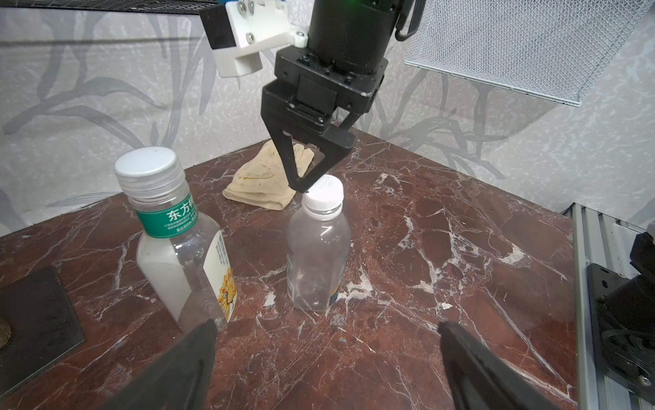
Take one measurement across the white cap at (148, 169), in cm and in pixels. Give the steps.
Real size ≈ 3.9 cm
Opposite edges: (142, 147), (156, 196)
Size in the image = √((156 - 142)² + (196 - 147)²) = 51 px
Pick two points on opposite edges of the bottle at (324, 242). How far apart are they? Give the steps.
Real size ≈ 6.7 cm
Opposite edges: (286, 240), (349, 244)
Size in the image = √((349 - 286)² + (244 - 240)²) = 63 px
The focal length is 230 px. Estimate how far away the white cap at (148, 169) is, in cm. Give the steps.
Depth = focal length × real size / size in the image = 230 × 3.9 / 51 = 17.6 cm
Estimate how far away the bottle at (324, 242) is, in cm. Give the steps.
Depth = focal length × real size / size in the image = 230 × 6.7 / 63 = 24.5 cm
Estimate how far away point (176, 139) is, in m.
0.512
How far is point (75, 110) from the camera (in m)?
0.380
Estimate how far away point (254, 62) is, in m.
0.193
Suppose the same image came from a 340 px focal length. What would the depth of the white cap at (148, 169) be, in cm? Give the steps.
Depth = focal length × real size / size in the image = 340 × 3.9 / 51 = 26.0 cm
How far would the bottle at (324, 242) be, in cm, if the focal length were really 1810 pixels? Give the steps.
Depth = focal length × real size / size in the image = 1810 × 6.7 / 63 = 192.5 cm
